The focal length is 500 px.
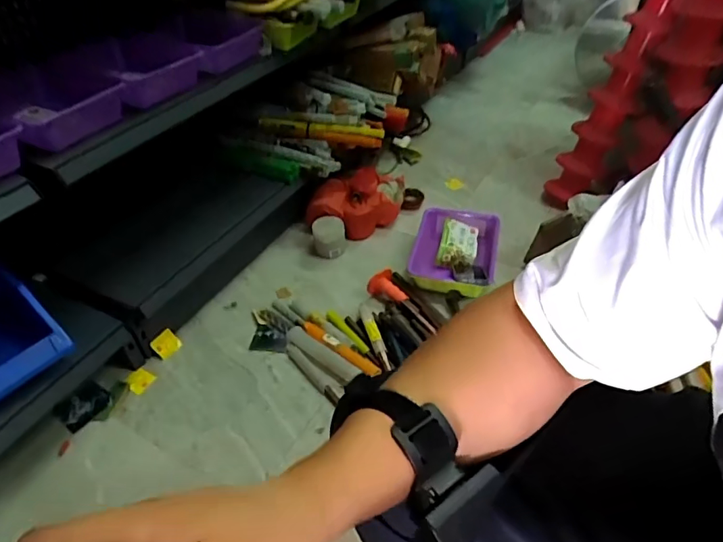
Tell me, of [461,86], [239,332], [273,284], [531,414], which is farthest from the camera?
[461,86]

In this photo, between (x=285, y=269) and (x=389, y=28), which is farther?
(x=389, y=28)

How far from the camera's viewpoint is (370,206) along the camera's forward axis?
1479 mm

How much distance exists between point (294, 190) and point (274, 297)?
32.6 cm

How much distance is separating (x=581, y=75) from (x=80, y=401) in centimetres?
205.8

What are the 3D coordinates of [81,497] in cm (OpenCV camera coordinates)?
(-51.8, 42.0, 93.2)

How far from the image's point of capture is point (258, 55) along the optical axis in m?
1.46

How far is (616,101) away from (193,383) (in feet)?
4.28

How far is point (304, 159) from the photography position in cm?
154.8

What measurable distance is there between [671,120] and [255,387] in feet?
3.91

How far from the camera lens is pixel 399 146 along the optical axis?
2.06m

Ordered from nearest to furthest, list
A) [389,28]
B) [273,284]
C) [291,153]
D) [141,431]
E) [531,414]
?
1. [531,414]
2. [141,431]
3. [273,284]
4. [291,153]
5. [389,28]

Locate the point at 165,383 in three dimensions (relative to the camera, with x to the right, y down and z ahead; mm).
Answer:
(-443, 254, 1137)

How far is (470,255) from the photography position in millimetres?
1339

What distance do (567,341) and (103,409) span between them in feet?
3.39

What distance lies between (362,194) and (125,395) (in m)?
0.87

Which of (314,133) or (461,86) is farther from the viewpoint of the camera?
(461,86)

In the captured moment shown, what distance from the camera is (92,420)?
41.87 inches

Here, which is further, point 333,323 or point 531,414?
point 333,323

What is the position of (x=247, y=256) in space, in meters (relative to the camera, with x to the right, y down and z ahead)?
(-0.326, -0.042, 1.446)

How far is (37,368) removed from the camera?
912mm

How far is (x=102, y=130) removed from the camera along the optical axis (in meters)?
1.12

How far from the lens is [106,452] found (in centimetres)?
101.0
